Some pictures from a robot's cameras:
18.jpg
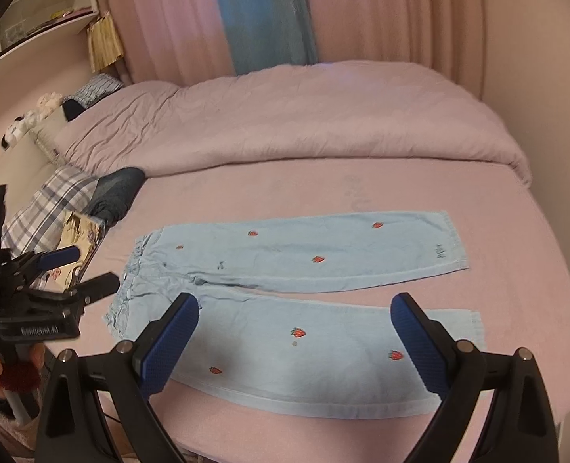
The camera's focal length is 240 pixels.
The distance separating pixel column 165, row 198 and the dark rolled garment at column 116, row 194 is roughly 191 millimetres.
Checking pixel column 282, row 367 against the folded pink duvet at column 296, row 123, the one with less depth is pixel column 282, row 367.
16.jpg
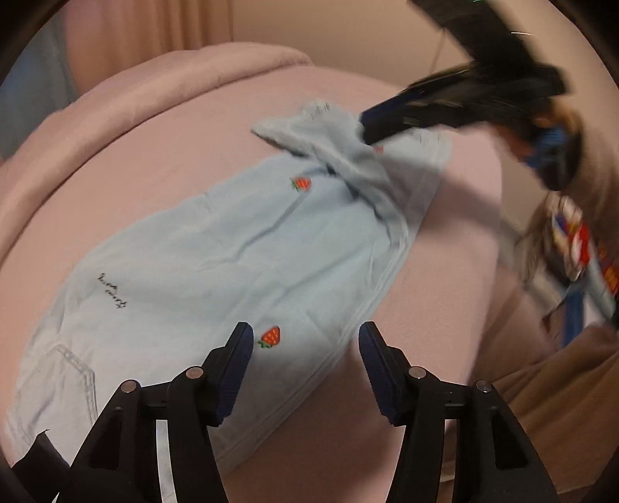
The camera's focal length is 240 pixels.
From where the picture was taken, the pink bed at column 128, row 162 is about 249 millimetres away.
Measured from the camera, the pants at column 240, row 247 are 173 millimetres away.
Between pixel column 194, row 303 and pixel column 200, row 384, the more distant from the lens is pixel column 194, row 303.
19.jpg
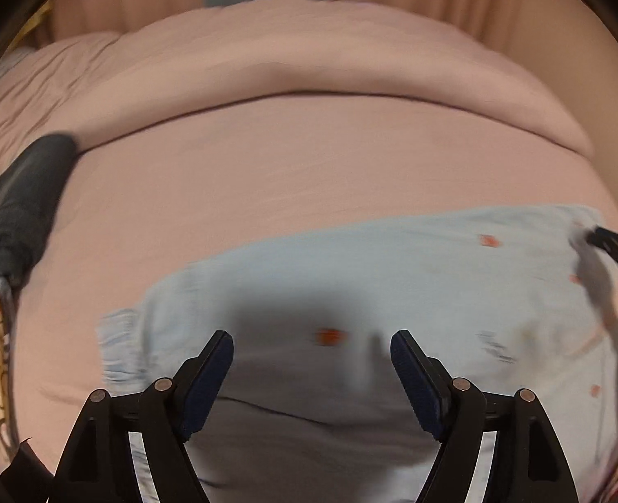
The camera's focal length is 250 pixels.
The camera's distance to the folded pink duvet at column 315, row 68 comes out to 258 millimetres.
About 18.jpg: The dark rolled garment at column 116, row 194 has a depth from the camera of 643 millimetres.
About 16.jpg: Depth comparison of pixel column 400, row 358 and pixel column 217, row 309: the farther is pixel column 217, row 309.
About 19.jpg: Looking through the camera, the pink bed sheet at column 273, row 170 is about 233 millimetres away.
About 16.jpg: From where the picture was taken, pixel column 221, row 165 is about 239 millimetres away.
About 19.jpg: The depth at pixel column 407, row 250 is 192 millimetres.
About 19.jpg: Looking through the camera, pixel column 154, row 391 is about 63 millimetres away.
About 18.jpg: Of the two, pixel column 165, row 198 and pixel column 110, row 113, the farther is pixel column 110, row 113.
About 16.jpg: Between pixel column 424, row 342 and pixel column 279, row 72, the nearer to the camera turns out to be pixel column 424, row 342.
